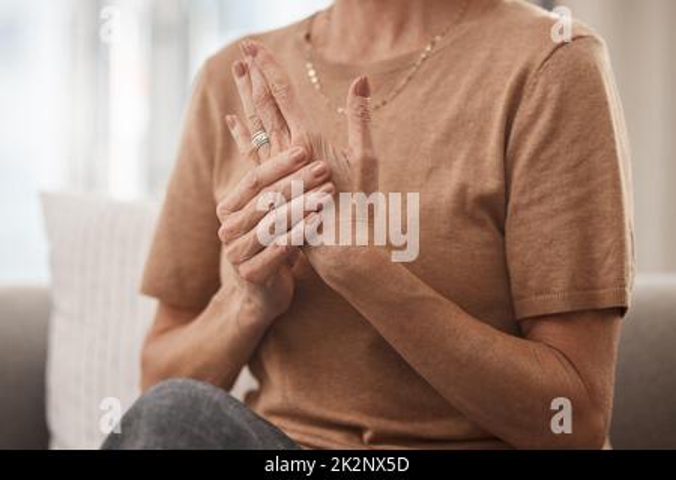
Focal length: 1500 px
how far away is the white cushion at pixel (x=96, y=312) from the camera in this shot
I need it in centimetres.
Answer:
approx. 157 cm
